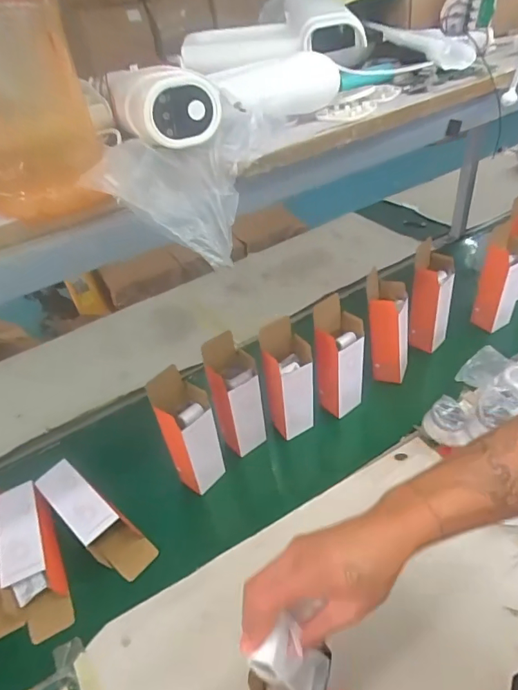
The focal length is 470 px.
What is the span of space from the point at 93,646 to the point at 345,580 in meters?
0.45

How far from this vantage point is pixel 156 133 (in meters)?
0.36

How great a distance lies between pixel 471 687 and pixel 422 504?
353 mm

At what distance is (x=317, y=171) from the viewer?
43.0cm

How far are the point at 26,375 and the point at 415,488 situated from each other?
0.88 metres

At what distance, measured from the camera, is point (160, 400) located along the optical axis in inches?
28.29

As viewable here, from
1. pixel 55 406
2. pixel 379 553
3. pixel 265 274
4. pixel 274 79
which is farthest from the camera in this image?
pixel 265 274

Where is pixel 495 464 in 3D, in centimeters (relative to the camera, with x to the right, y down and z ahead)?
(20.0, 10.1, 39.4)

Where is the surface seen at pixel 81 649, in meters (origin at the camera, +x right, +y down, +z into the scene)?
(-0.240, 0.412, 0.632)

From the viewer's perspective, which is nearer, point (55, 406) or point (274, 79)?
point (274, 79)

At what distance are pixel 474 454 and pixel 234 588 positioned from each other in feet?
1.38

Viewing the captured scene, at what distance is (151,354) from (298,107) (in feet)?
2.60

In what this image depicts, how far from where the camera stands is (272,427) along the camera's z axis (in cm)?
89.0

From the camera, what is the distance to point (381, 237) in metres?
1.40

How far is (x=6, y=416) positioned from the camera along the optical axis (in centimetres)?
98.4

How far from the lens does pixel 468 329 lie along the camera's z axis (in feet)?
4.06

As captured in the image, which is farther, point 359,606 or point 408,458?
point 408,458

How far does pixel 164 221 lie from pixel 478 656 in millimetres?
646

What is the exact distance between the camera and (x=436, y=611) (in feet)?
2.08

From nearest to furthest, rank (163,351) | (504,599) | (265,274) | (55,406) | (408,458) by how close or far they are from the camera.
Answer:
(504,599) < (408,458) < (55,406) < (163,351) < (265,274)

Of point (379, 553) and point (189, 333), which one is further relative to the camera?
point (189, 333)

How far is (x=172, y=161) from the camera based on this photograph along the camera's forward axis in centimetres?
36.9

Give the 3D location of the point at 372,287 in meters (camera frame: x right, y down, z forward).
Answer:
(0.217, -0.110, 0.892)
